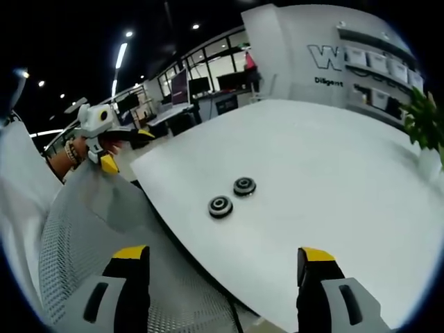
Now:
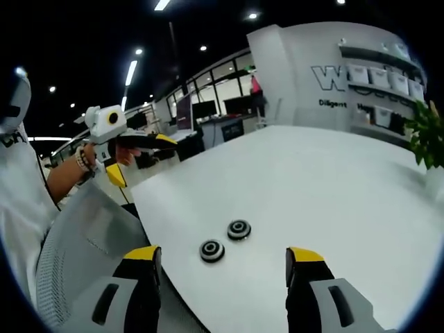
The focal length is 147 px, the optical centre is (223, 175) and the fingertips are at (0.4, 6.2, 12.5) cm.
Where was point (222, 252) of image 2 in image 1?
[231, 208]
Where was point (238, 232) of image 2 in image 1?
[243, 187]
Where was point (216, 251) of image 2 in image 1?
[224, 206]
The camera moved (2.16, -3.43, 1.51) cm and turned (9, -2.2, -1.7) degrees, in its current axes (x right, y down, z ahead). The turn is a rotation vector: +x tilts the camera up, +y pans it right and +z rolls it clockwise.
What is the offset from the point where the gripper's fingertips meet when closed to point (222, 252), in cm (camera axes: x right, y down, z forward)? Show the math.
In image 1: (231, 208)
Lens distortion: too large to triangulate
Estimated depth ≈ 22.3 cm
Right of the camera ≈ -0.2 cm
Down from the camera ≈ 12.9 cm
Offset = (right, down, depth) - fingertips = (-0.2, 12.9, 22.3) - (0.4, 6.2, 12.5) = (-0.6, 6.7, 9.8) cm
Would closing now pinch that exact spot? no
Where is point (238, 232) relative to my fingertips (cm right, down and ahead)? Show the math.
In image 1: (243, 187)
Lens distortion: too large to triangulate
Estimated depth ≈ 24.9 cm
Right of the camera ≈ 2.6 cm
Down from the camera ≈ 10.1 cm
Offset = (right, down, depth) - fingertips = (2.6, 10.1, 24.9) - (0.4, 6.2, 12.5) = (2.2, 3.9, 12.4) cm
Would closing now pinch that exact spot? no
